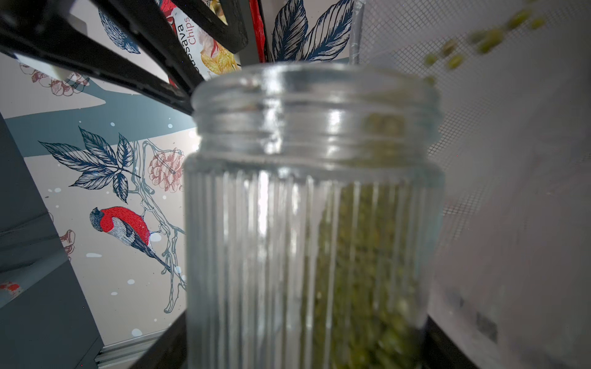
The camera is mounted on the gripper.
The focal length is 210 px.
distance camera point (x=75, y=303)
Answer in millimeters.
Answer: 577 mm.
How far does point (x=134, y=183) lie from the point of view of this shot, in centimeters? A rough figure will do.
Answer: Depth: 55 cm.
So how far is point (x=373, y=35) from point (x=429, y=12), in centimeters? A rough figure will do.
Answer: Roughly 4 cm in a straight line.
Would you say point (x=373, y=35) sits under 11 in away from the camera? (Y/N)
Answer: Y
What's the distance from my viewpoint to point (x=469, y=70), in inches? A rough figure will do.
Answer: Somewhere near 7 in.
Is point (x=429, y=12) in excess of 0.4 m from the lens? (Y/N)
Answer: N
